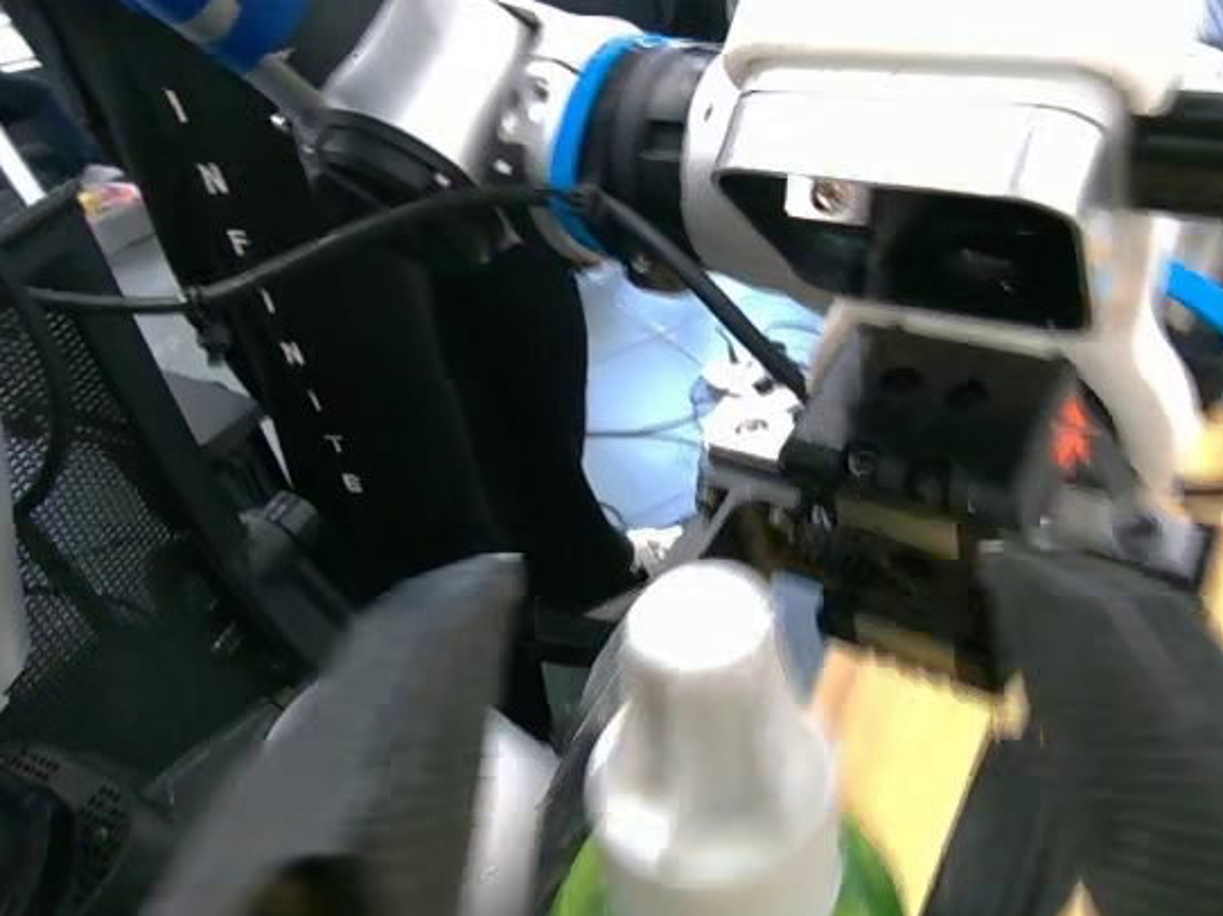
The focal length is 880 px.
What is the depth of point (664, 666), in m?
0.076
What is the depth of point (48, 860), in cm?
29.1
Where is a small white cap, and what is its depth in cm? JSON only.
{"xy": [711, 770], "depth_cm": 8.1}
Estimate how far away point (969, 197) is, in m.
0.088
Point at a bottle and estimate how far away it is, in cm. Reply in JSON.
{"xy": [720, 899], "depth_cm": 8.4}
